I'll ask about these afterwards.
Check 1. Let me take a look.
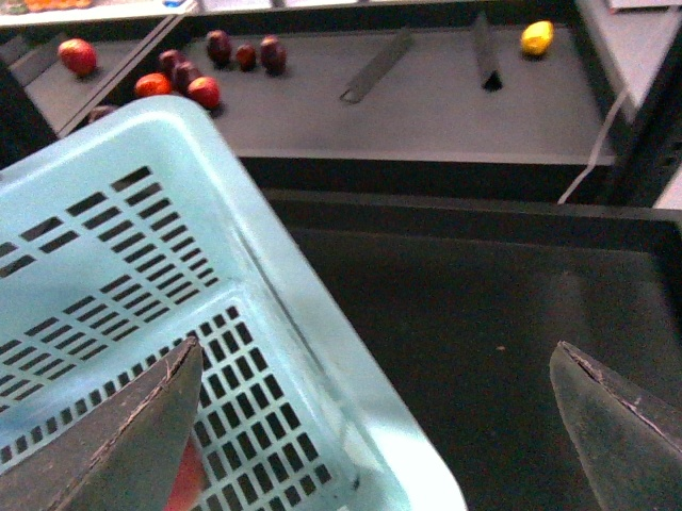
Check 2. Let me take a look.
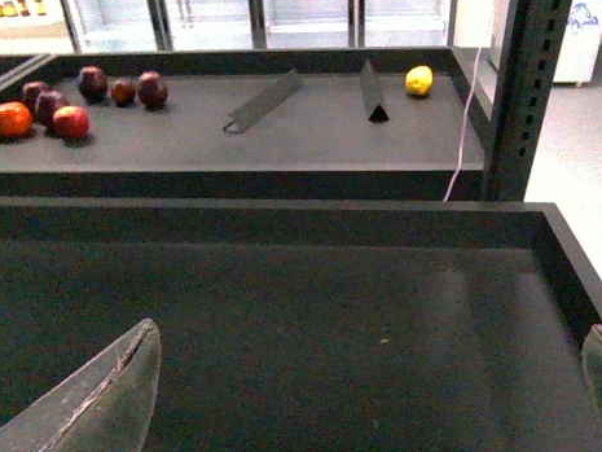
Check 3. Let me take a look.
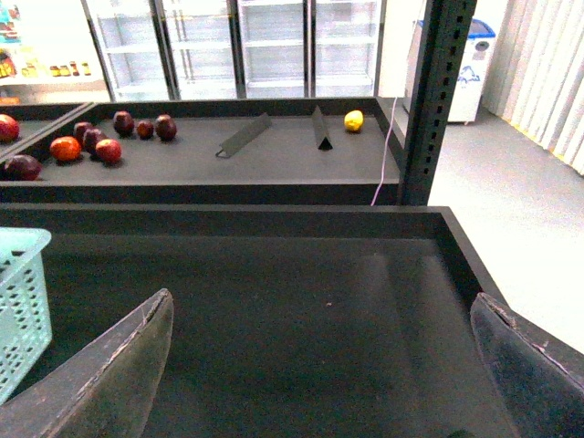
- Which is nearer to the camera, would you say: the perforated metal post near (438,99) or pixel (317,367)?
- Pixel (317,367).
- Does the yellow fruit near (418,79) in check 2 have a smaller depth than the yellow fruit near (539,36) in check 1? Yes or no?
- No.
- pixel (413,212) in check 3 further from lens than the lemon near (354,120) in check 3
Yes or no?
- No.
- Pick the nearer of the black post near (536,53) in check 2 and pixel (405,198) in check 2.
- The black post near (536,53) in check 2.
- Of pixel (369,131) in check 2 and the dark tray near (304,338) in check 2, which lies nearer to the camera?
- The dark tray near (304,338) in check 2.
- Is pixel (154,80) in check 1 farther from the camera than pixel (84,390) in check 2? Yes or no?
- Yes.
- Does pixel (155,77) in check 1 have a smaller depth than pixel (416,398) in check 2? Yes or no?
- No.
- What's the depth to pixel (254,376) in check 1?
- 14.6 in.
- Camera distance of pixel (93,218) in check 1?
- 10.4 in.
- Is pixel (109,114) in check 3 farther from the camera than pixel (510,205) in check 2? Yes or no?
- Yes.
